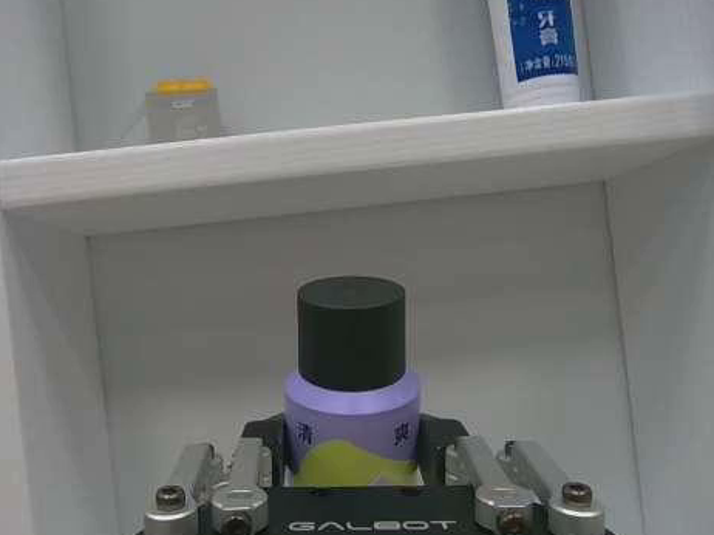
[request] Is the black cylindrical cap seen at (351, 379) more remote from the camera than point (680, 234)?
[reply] No.
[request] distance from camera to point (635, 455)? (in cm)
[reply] Approx. 32cm.
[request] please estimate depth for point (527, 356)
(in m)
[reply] Approx. 0.32m.
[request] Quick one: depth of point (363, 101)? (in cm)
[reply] Approx. 31cm.
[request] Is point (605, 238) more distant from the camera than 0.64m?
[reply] No.
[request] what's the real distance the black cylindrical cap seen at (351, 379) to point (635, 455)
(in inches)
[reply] Approx. 8in.
